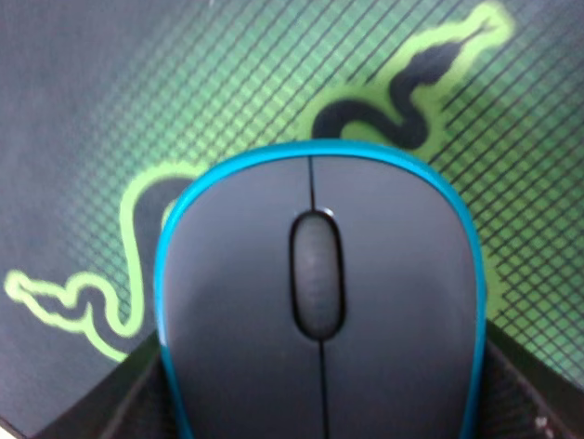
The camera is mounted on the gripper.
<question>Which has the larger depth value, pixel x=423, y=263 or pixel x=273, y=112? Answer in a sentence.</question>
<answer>Pixel x=273, y=112 is farther.</answer>
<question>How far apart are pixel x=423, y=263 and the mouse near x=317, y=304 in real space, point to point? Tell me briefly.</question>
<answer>Around 19 mm, point to point.</answer>
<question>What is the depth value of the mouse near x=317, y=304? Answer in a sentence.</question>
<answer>It's about 93 mm away.</answer>
